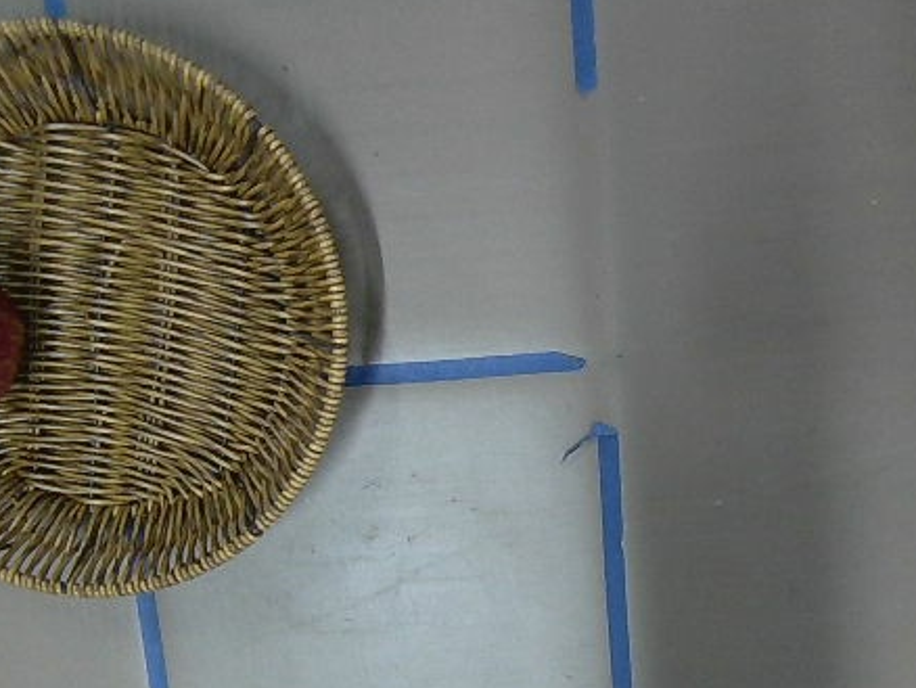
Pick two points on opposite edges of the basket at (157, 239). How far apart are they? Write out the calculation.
Physical size ≈ 25.3 cm
Edges: (111, 30), (111, 594)
Size in pixels = 594 - 30 = 564 px
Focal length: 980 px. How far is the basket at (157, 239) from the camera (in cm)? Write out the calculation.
Distance = focal length · physical size / size in pixels = 980 · 25.3 / 564 = 44.0 cm
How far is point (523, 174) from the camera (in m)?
0.449
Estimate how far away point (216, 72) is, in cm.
44.4
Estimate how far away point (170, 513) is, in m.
0.479
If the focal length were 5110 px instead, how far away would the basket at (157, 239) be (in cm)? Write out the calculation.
Distance = focal length · physical size / size in pixels = 5110 · 25.3 / 564 = 229.2 cm
